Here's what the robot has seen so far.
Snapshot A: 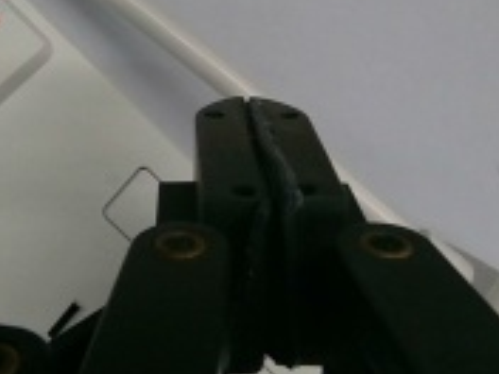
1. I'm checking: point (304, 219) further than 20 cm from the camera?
no
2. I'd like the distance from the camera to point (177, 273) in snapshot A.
The camera depth at point (177, 273) in snapshot A is 6.8 cm.
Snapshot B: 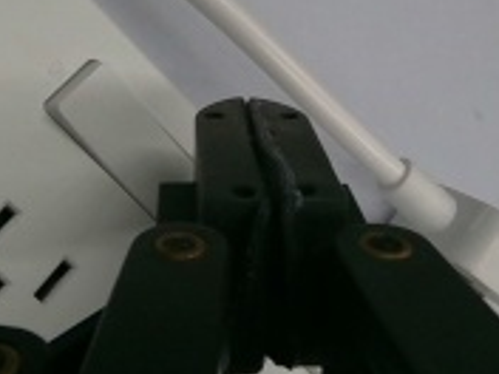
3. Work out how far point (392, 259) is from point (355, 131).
The actual distance between point (392, 259) and point (355, 131) is close to 7.0 cm.
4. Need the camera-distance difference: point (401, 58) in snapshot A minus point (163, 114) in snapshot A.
The depth gap between point (163, 114) in snapshot A and the farther point (401, 58) in snapshot A is 4.8 cm.
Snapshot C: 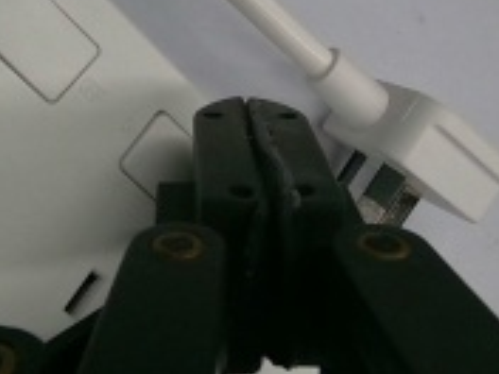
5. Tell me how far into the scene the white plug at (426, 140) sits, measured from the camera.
The camera is separated from the white plug at (426, 140) by 13.4 cm.
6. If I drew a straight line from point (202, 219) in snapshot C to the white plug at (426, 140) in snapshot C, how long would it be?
As the crow flies, point (202, 219) in snapshot C to the white plug at (426, 140) in snapshot C is 7.0 cm.
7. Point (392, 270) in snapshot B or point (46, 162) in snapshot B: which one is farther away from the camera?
Ranking point (392, 270) in snapshot B and point (46, 162) in snapshot B by depth, the farther comes out as point (46, 162) in snapshot B.
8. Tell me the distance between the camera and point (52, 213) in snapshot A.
The photo places point (52, 213) in snapshot A at a depth of 11.5 cm.
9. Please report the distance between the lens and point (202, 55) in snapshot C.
Point (202, 55) in snapshot C is at a depth of 14.3 cm.
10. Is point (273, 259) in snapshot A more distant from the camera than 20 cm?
no
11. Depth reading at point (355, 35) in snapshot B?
The range from the camera to point (355, 35) in snapshot B is 18.0 cm.
